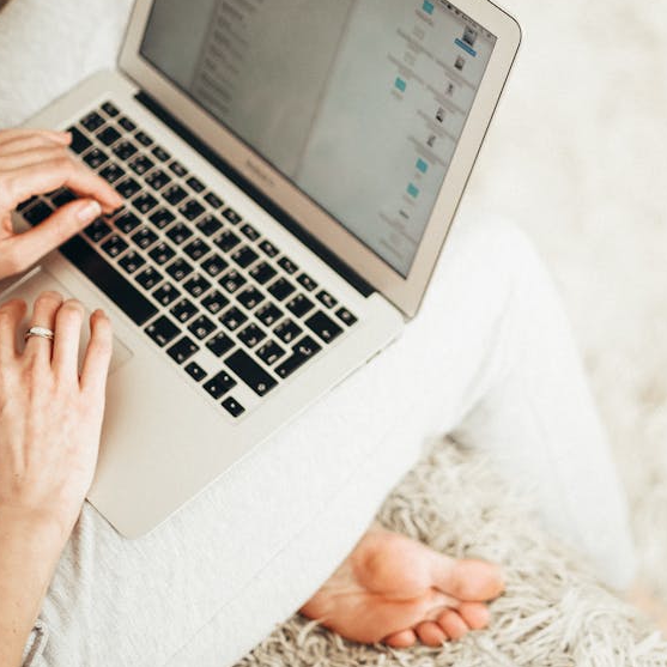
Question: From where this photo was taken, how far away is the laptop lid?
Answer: Approx. 825 millimetres.

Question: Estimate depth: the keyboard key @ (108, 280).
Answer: Approx. 844 millimetres.

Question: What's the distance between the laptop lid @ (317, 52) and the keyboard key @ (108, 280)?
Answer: Approx. 203 millimetres.

